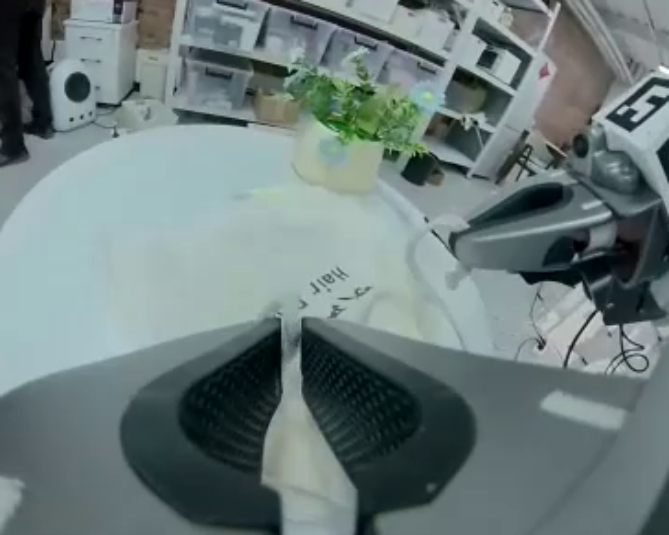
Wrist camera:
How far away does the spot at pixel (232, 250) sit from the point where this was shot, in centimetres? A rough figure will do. 24 centimetres
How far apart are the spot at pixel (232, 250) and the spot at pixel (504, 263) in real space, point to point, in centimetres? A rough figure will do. 21 centimetres
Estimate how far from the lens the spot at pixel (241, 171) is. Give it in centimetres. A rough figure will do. 32 centimetres
